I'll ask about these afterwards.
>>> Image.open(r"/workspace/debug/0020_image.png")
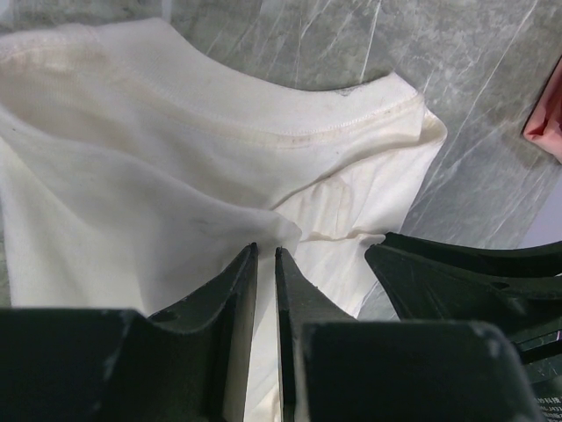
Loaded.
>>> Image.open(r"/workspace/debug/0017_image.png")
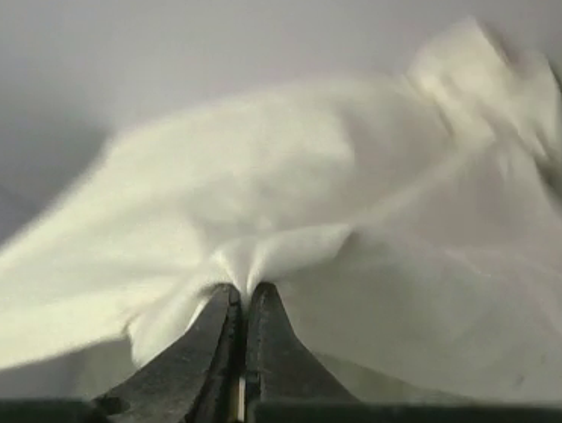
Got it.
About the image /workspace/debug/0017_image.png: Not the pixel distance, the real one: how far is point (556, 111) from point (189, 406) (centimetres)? 55.3
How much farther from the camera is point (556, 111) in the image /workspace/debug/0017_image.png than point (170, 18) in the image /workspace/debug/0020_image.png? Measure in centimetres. 42.6
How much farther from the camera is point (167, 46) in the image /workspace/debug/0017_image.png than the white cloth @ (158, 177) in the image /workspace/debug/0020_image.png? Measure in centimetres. 49.6
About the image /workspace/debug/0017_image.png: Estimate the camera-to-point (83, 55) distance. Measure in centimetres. 66.3
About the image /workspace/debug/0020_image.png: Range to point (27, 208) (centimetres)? 11.6
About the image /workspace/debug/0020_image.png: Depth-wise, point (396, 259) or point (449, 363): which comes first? point (449, 363)
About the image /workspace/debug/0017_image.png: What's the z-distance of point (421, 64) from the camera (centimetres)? 59.9
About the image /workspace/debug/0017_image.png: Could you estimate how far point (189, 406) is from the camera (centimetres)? 7.4
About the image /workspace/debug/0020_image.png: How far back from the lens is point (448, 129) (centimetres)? 26.6
